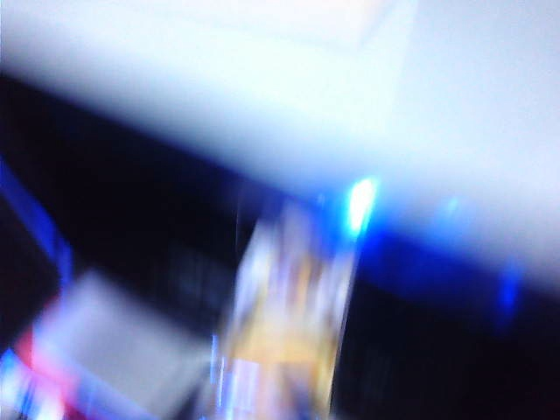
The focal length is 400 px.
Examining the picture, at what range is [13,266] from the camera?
0.865 feet

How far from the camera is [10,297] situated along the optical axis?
0.896 ft

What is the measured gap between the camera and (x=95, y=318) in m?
0.310

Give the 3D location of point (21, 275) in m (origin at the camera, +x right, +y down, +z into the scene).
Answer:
(-0.179, 0.045, 0.272)

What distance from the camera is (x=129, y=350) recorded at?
0.300m

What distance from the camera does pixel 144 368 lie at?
293mm

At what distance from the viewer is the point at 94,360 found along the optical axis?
0.296 meters

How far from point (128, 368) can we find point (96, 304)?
5.7cm

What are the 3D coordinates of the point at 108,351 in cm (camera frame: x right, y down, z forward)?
(-13.2, 10.7, 29.9)

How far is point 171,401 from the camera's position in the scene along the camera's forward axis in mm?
282

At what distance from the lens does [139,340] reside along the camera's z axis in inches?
11.94

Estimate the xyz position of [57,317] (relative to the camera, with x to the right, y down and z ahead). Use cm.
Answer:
(-17.6, 8.4, 31.0)

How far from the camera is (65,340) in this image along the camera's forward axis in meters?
0.305
